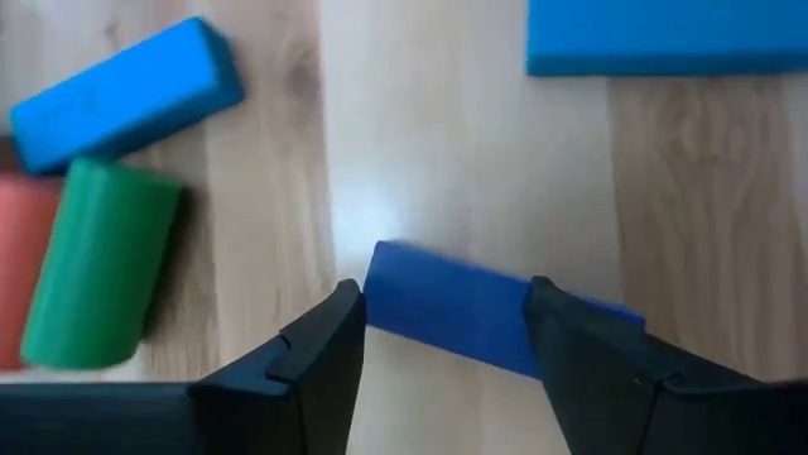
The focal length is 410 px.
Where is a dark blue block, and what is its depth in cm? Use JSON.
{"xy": [472, 315], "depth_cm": 11.0}
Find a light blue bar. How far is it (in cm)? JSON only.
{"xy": [126, 96], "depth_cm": 12.2}
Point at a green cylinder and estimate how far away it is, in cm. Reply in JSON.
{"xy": [95, 278], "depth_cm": 11.8}
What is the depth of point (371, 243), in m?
0.123
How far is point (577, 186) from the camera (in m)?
0.113
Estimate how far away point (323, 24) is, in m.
0.120
